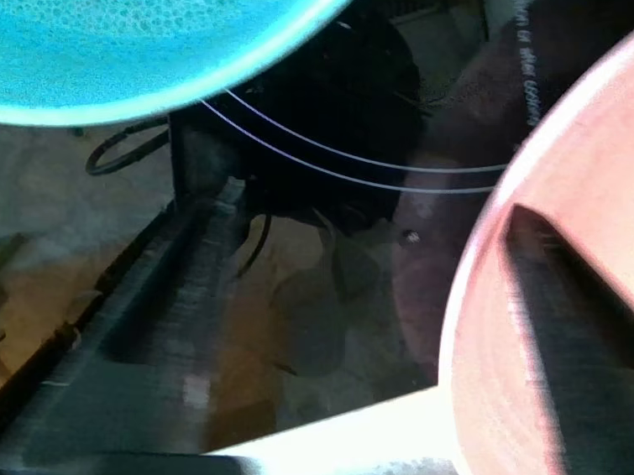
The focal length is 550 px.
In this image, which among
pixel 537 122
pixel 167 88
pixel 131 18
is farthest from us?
pixel 537 122

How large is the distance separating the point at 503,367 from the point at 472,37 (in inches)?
3.77

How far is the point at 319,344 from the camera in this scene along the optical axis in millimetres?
169

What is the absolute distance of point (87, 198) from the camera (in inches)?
5.52

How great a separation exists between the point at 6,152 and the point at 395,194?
98 millimetres

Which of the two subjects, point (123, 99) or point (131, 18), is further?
point (131, 18)

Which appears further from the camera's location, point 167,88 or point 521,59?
point 521,59

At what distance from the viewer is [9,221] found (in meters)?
0.141

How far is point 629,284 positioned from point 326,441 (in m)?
0.109

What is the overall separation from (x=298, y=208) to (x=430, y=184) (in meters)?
0.036

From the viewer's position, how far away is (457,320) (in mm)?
150

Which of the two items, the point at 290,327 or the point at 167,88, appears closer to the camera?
the point at 167,88

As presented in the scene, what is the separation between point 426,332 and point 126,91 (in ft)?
0.403

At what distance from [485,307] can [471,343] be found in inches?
0.44

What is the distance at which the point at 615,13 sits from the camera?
0.428 feet

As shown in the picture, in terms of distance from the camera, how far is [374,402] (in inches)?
7.18

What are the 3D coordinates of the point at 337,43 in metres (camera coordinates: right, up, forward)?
(0.005, 0.046, 0.128)

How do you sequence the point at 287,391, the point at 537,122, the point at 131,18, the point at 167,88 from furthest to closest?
the point at 287,391 → the point at 537,122 → the point at 131,18 → the point at 167,88

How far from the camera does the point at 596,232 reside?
6.06 inches

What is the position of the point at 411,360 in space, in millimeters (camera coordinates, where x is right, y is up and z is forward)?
(30, -39, 176)

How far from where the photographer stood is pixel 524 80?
136 mm

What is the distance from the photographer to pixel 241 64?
74 millimetres

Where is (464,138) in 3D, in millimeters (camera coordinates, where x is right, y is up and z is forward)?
(38, 26, 142)
